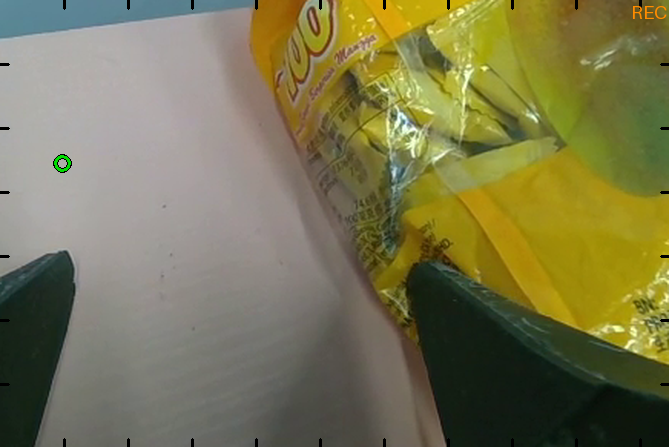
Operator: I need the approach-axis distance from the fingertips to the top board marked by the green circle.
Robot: 3.9 cm
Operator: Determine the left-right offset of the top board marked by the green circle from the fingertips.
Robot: 5.2 cm left
